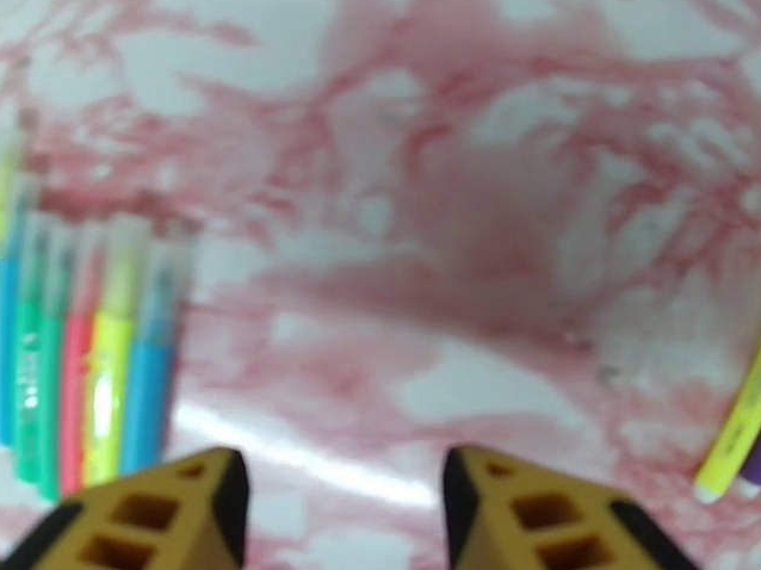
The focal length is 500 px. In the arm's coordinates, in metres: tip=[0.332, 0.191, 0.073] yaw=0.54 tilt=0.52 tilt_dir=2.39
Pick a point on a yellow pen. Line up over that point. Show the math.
Yellow pen: pixel (129, 240)
Going straight down, the gripper lands at: (390, 385)
Error right in the picture ≈ -0.094 m
Error up in the picture ≈ 0.048 m
Picture right, in the arm's axes = (cos(yaw), sin(yaw)) = (cos(0.54), sin(0.54)) = (0.858, 0.514)
Picture up, in the arm's axes = (-sin(yaw), cos(yaw)) = (-0.514, 0.858)
Move = error right * picture right + error up * picture up = -0.094 * (0.858, 0.514) + 0.048 * (-0.514, 0.858) = (-0.105, -0.007) m
New position = tip + move = (0.332, 0.191) + (-0.105, -0.007) = (0.227, 0.184) m
Length of the move = sqrt((-0.105)^2 + (-0.007)^2) = 0.105 m
Lined up already (within 0.02 m)? 0.105 >= 0.02, so no
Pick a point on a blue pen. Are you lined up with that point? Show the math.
Blue pen: pixel (25, 187)
Going straight down, the gripper lands at: (390, 385)
Error right in the picture ≈ -0.146 m
Error up in the picture ≈ 0.069 m
Picture right, in the arm's axes = (cos(yaw), sin(yaw)) = (cos(0.54), sin(0.54)) = (0.858, 0.514)
Picture up, in the arm's axes = (-sin(yaw), cos(yaw)) = (-0.514, 0.858)
Move = error right * picture right + error up * picture up = -0.146 * (0.858, 0.514) + 0.069 * (-0.514, 0.858) = (-0.161, -0.016) m
New position = tip + move = (0.332, 0.191) + (-0.161, -0.016) = (0.171, 0.175) m
Length of the move = sqrt((-0.161)^2 + (-0.016)^2) = 0.162 m
Lined up (within 0.02 m)? 0.162 >= 0.02, so no
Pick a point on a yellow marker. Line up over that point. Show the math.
Yellow marker: pixel (748, 406)
Going straight down, the gripper lands at: (390, 385)
Error right in the picture ≈ 0.138 m
Error up in the picture ≈ -0.016 m
Picture right, in the arm's axes = (cos(yaw), sin(yaw)) = (cos(0.54), sin(0.54)) = (0.858, 0.514)
Picture up, in the arm's axes = (-sin(yaw), cos(yaw)) = (-0.514, 0.858)
Move = error right * picture right + error up * picture up = 0.138 * (0.858, 0.514) + (-0.016) * (-0.514, 0.858) = (0.127, 0.057) m
New position = tip + move = (0.332, 0.191) + (0.127, 0.057) = (0.459, 0.248) m
Length of the move = sqrt(0.127^2 + 0.057^2) = 0.139 m
Lined up already (within 0.02 m)? 0.139 >= 0.02, so no
